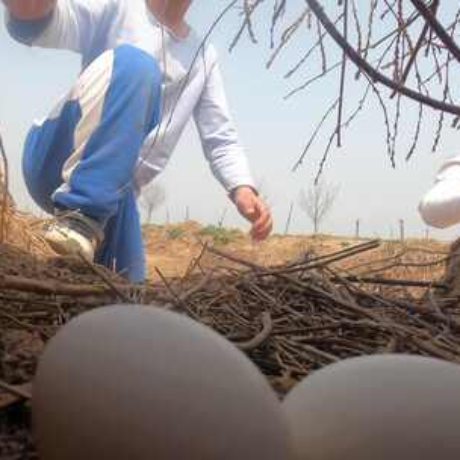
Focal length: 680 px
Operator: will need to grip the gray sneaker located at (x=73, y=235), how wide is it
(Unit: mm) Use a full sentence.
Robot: The width of the gray sneaker located at (x=73, y=235) is 99 millimeters.
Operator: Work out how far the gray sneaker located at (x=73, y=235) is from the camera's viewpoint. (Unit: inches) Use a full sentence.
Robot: The gray sneaker located at (x=73, y=235) sits 60.5 inches from the camera.
